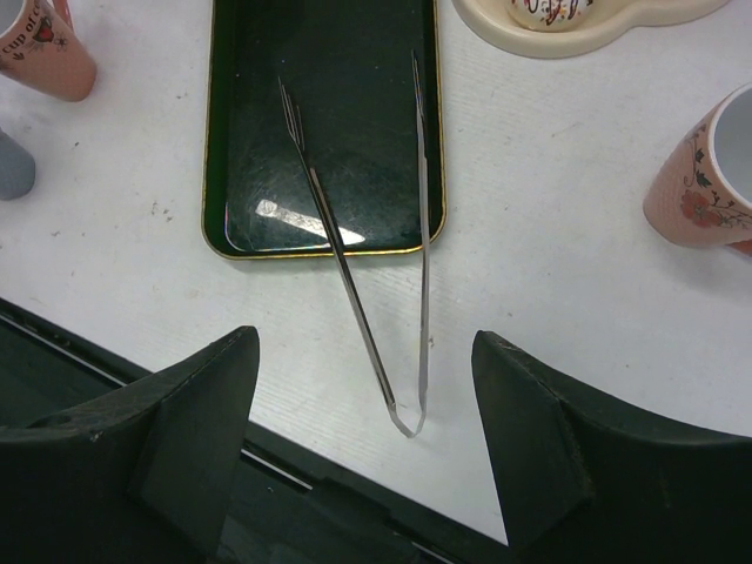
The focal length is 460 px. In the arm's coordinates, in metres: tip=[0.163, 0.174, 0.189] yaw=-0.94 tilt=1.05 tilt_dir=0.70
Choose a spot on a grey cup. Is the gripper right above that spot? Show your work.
Grey cup: at (25, 167)
Spot straight below the gripper: (400, 353)
Offset right in the image ≈ -0.312 m
Offset up in the image ≈ 0.152 m
Image right, in the arm's axes = (cos(yaw), sin(yaw)) = (cos(-0.94), sin(-0.94)) = (0.590, -0.808)
Image up, in the arm's axes = (-sin(yaw), cos(yaw)) = (0.808, 0.590)
Move = offset right × image right + offset up × image up = -0.312 × (0.590, -0.808) + 0.152 × (0.808, 0.590) = (-0.061, 0.342) m
Goal = tip + move = (0.163, 0.174) + (-0.061, 0.342) = (0.102, 0.516) m
Length of the move = √((-0.061)² + 0.342²) = 0.347 m
Lined up (within 0.02 m)? 0.347 ≥ 0.02, so no
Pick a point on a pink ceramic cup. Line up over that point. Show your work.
Pink ceramic cup: at (698, 202)
Spot straight below the gripper: (400, 353)
Offset right in the image ≈ 0.174 m
Offset up in the image ≈ 0.082 m
Image right, in the arm's axes = (cos(yaw), sin(yaw)) = (cos(-0.94), sin(-0.94)) = (0.590, -0.808)
Image up, in the arm's axes = (-sin(yaw), cos(yaw)) = (0.808, 0.590)
Move = offset right × image right + offset up × image up = 0.174 × (0.590, -0.808) + 0.082 × (0.808, 0.590) = (0.169, -0.092) m
Goal = tip + move = (0.163, 0.174) + (0.169, -0.092) = (0.332, 0.082) m
Length of the move = √(0.169² + (-0.092)²) = 0.192 m
Lined up to begin with (within 0.02 m)? 0.192 ≥ 0.02, so no
